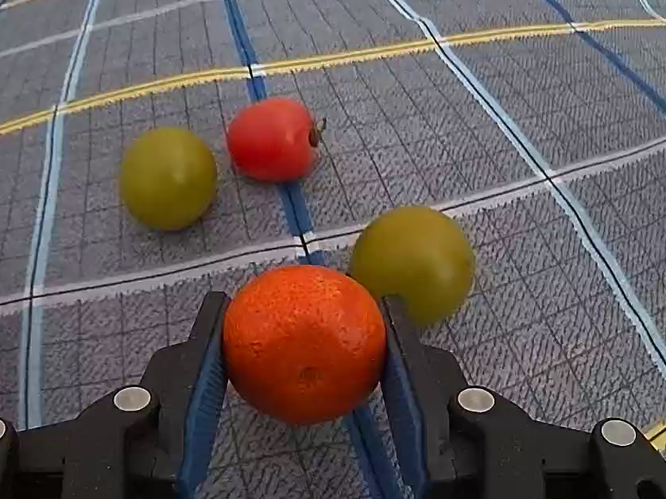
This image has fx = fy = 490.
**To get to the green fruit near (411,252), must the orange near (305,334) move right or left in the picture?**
right

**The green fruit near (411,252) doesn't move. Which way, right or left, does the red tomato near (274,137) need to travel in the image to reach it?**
right

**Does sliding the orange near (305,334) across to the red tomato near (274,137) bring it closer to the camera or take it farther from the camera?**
farther

